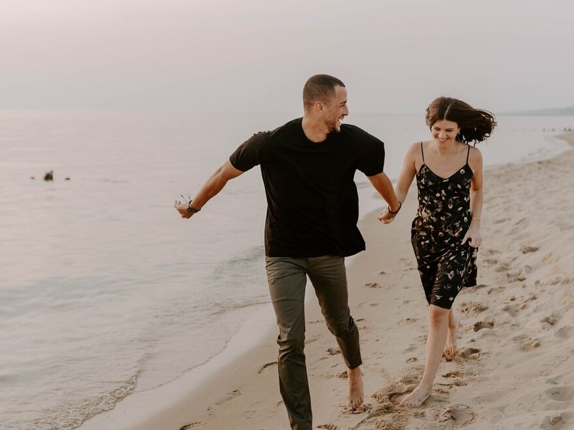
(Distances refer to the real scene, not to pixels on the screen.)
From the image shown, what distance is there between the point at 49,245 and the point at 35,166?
22.0m

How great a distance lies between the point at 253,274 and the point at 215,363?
3.51 meters

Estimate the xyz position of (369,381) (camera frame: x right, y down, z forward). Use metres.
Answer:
(0.66, 1.33, 4.56)

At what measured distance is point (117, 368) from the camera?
578 centimetres

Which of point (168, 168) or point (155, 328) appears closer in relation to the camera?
point (155, 328)

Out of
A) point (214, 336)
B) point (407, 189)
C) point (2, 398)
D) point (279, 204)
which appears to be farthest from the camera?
point (214, 336)

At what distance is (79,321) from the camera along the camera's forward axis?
723 cm

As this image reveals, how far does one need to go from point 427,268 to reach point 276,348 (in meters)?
2.27

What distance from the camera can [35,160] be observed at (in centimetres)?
3550

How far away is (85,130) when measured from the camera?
79275 mm

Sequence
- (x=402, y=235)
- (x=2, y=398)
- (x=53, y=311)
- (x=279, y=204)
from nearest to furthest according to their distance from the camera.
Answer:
(x=279, y=204), (x=2, y=398), (x=53, y=311), (x=402, y=235)

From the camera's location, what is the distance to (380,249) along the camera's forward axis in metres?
9.95

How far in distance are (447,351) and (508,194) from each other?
31.4ft

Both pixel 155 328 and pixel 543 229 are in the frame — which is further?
pixel 543 229

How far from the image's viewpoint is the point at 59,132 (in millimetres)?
72898

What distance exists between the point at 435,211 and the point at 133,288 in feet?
18.7

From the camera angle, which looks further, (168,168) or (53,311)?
(168,168)

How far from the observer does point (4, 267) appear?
10.1 m

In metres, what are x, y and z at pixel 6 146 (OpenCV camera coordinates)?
(-22.41, -5.50, 47.45)

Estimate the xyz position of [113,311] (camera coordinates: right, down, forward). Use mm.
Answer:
(-2242, 1243, 7602)

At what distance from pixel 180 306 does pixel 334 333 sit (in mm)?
4204

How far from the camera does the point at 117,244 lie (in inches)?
460

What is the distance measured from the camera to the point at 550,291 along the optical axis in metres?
5.67
